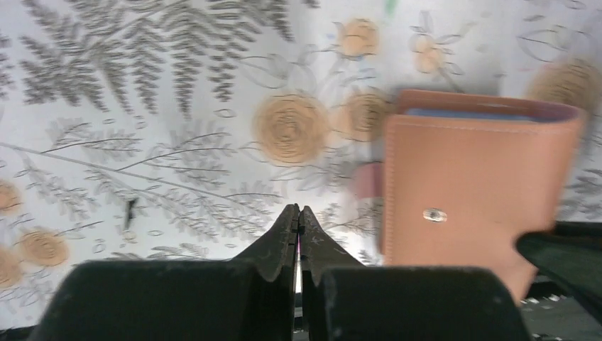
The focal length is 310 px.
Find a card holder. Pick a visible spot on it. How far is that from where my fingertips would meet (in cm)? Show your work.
Where the fingertips would meet: pixel (298, 212), depth ≈ 14.9 cm
Card holder: pixel (477, 170), depth ≈ 13.4 cm
Ahead = object depth - fingertip depth = 13.4 - 14.9 = -1.5 cm
Right of the fingertips ≈ 8.0 cm
Down from the fingertips ≈ -2.0 cm
Straight-line distance = √(ahead² + right² + down²) = √((-1.5)² + 8.0² + (-2.0)²) = 8.4 cm
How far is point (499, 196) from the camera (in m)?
0.137
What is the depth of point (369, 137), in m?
0.168
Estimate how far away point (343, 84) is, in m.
0.157
